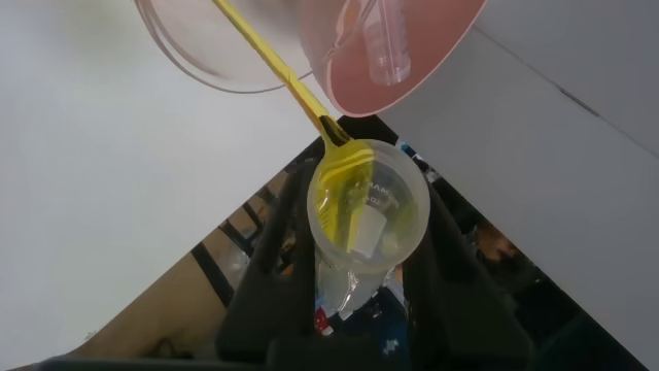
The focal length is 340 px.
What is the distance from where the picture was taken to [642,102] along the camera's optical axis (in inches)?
11.27

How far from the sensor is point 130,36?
0.557ft

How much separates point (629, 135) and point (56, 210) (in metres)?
0.489

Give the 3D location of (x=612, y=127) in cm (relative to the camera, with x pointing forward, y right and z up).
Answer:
(32.8, 28.3, 6.1)

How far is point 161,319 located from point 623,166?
2010 millimetres

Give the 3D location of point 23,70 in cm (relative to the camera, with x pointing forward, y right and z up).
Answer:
(15.1, -13.9, 5.4)

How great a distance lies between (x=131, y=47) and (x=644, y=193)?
0.475m

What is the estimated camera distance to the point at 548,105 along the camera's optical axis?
0.376 m

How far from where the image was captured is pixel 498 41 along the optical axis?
0.373 metres

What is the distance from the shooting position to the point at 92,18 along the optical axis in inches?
6.02

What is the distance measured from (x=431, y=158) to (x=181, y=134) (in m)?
0.587

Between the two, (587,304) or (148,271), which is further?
(587,304)

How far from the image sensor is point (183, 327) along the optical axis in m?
1.945

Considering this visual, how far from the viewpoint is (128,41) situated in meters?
0.171

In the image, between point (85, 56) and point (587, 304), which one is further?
point (587, 304)

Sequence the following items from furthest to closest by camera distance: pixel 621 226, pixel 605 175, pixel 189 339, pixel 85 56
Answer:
pixel 189 339, pixel 621 226, pixel 605 175, pixel 85 56

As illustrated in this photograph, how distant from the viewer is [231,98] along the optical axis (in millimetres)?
250
